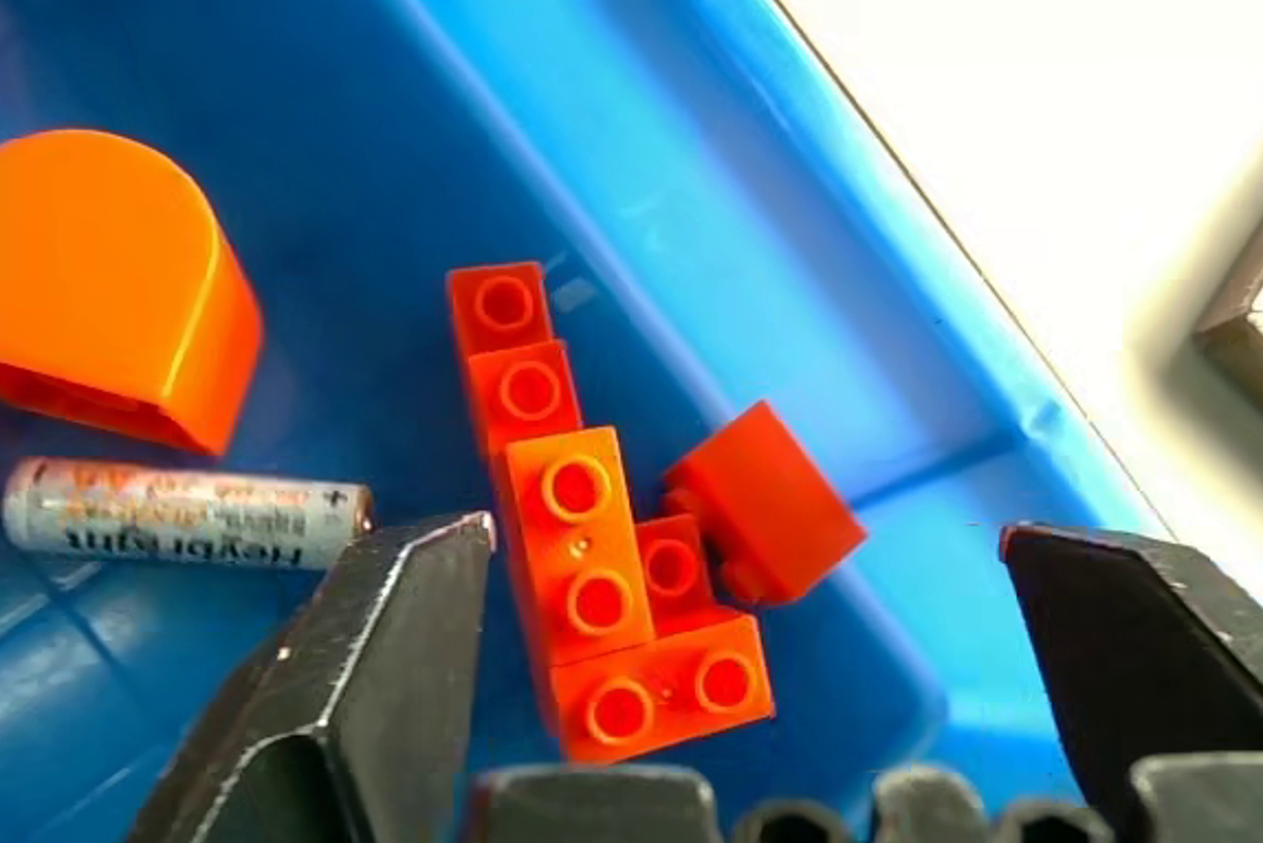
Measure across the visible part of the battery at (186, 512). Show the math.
Physical size ≈ 1.5 cm
Opposite edges: (183, 561), (189, 471)
Size in pixels = √((189 − 183)² + (561 − 471)²) = 90 px
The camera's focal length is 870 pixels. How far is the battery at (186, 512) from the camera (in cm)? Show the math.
Distance = focal length × physical size ÷ size in pixels = 870 × 1.5 ÷ 90 = 14.5 cm
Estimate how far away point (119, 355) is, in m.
0.114
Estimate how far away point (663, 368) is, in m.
0.151
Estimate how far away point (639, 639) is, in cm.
12.2
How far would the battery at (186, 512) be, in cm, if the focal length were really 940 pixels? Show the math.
Distance = focal length × physical size ÷ size in pixels = 940 × 1.5 ÷ 90 = 15.7 cm
